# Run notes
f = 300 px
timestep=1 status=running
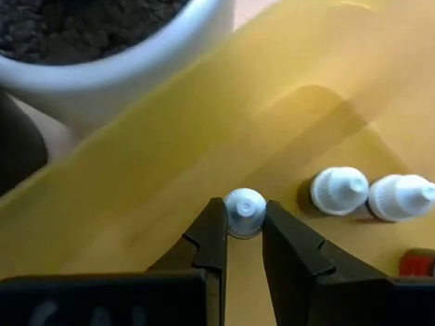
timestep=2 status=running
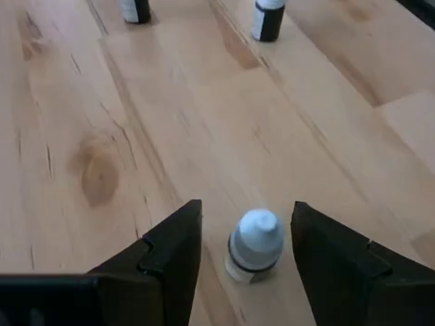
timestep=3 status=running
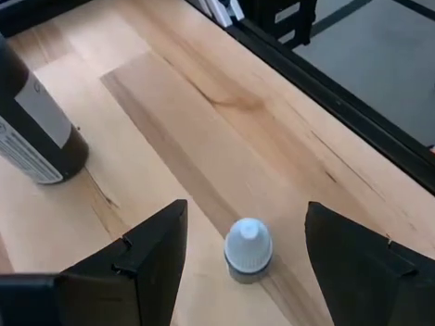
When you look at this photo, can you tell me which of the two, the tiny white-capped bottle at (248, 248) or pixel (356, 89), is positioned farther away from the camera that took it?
Pixel (356, 89) lies farther out.

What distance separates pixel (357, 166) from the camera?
Roughly 161 millimetres from the viewpoint.

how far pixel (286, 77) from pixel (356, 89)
About 1184 millimetres.

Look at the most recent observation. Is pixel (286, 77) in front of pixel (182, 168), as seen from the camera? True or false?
False

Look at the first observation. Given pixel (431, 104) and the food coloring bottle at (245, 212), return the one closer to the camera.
The food coloring bottle at (245, 212) is closer to the camera.

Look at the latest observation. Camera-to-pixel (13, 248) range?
About 152 millimetres from the camera.

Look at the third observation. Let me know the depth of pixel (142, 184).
The depth is 165 millimetres.

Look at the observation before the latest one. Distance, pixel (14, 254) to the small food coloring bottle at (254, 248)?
It's about 111 millimetres.

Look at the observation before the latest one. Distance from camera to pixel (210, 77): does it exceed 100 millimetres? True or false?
True

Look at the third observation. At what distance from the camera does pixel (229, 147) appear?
Roughly 173 millimetres.

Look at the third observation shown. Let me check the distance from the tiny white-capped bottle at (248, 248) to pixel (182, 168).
The distance is about 76 millimetres.

